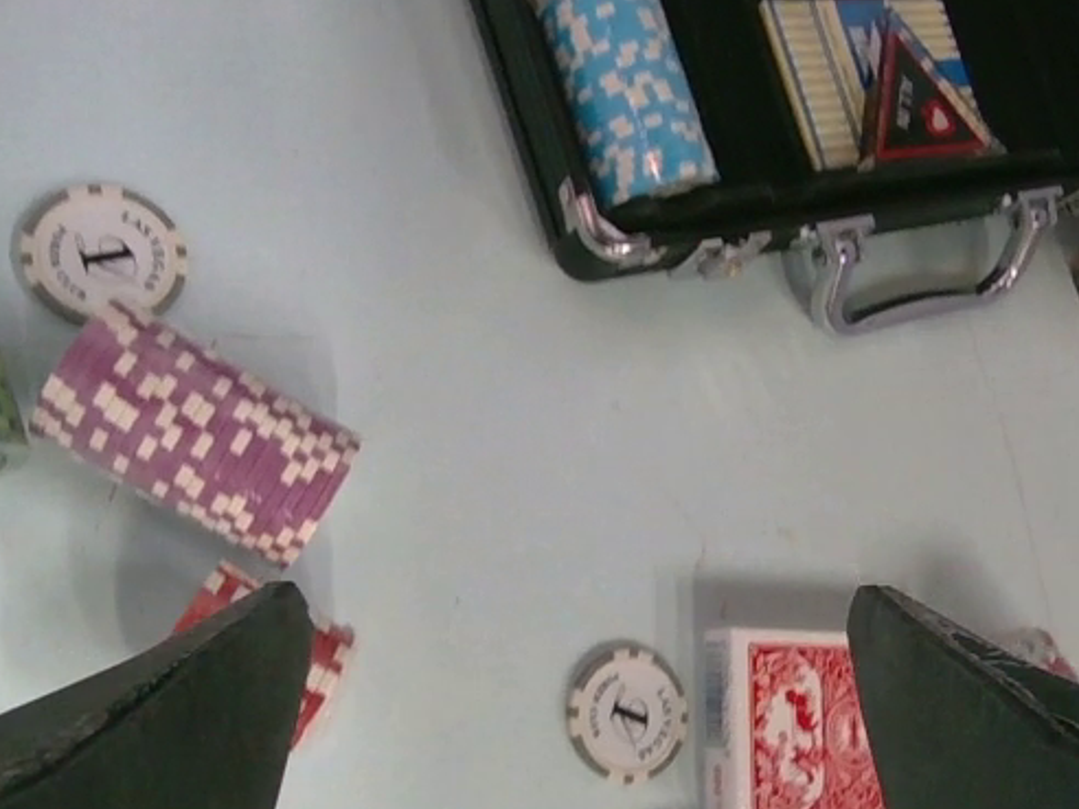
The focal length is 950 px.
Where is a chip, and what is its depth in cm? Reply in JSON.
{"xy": [628, 709], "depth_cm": 28.8}
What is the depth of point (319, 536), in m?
0.262
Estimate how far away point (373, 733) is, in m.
0.258
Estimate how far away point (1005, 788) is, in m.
0.094
